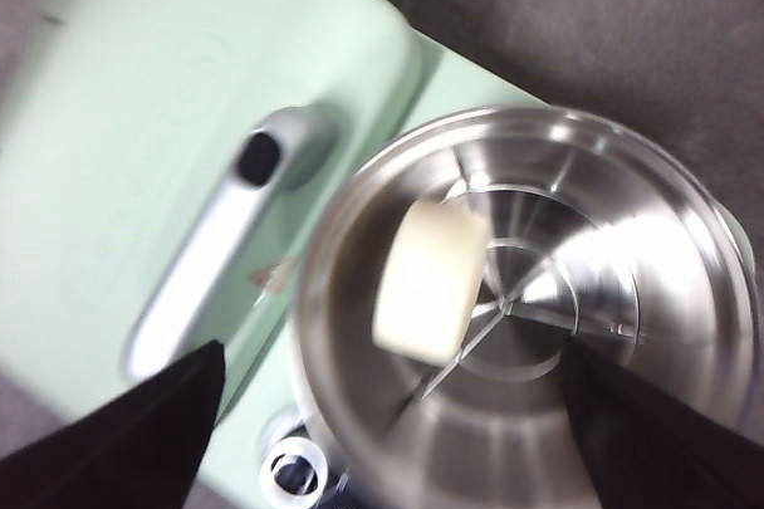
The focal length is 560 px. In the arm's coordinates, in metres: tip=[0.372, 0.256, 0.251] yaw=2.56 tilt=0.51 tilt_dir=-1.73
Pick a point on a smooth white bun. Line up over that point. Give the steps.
Smooth white bun: at (430, 279)
Spot straight below the gripper: (444, 324)
Offset right in the picture ≈ -0.004 m
Offset up in the picture ≈ 0.017 m
Picture right, in the arm's axes = (cos(yaw), sin(yaw)) = (cos(2.56), sin(2.56)) = (-0.836, 0.549)
Picture up, in the arm's axes = (-sin(yaw), cos(yaw)) = (-0.549, -0.836)
Move = offset right × picture right + offset up × picture up = -0.004 × (-0.836, 0.549) + 0.017 × (-0.549, -0.836) = (-0.006, -0.016) m
Goal = tip + move = (0.372, 0.256) + (-0.006, -0.016) = (0.366, 0.240) m
Length of the move = √((-0.006)² + (-0.016)²) = 0.017 m
Lined up to begin with (within 0.02 m)? 0.017 < 0.02, so yes
